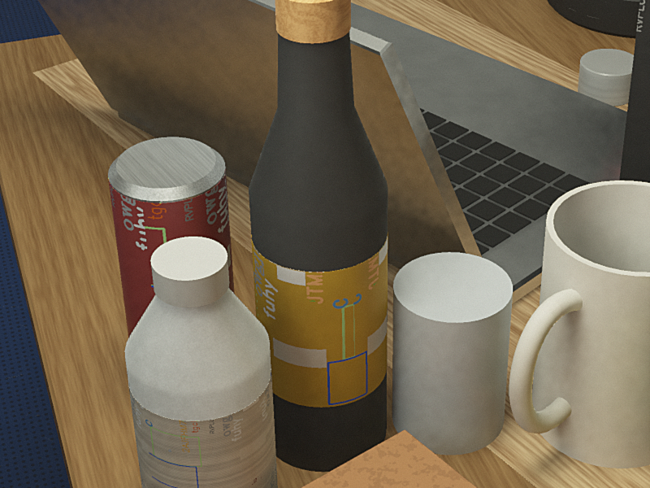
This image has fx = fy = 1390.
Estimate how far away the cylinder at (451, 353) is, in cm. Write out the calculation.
True size: about 9.6 cm
Edges: (450, 455), (453, 252)
Apparent size = sqrt((453 - 450)^2 + (455 - 252)^2) = 203 px
Distance = focal length * true size / apparent size = 1390 * 9.6 / 203 = 65.7 cm
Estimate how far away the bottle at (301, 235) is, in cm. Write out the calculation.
True size: about 5.8 cm
Edges: (251, 235), (387, 235)
Apparent size = 387 - 251 = 136 px
Distance = focal length * true size / apparent size = 1390 * 5.8 / 136 = 59.3 cm
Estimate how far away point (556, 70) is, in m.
0.98
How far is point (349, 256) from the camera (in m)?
0.59
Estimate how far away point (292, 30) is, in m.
0.54
